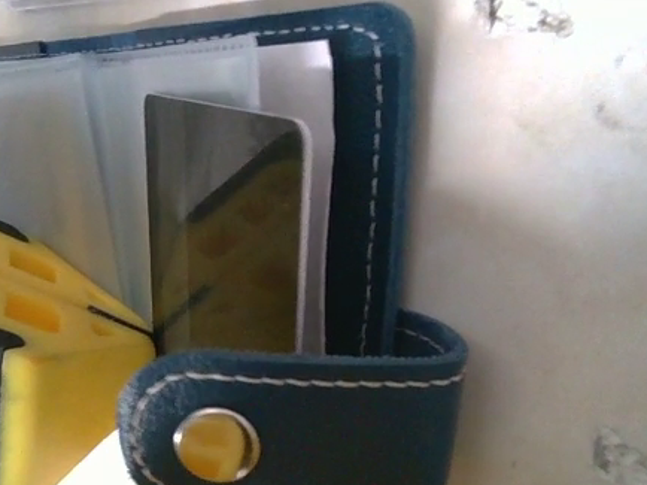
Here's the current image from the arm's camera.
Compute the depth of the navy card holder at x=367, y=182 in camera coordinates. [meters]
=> 0.081 meters
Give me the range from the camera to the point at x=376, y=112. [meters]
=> 0.079 meters
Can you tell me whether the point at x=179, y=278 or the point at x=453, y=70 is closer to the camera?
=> the point at x=453, y=70
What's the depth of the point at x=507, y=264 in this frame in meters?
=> 0.076 meters
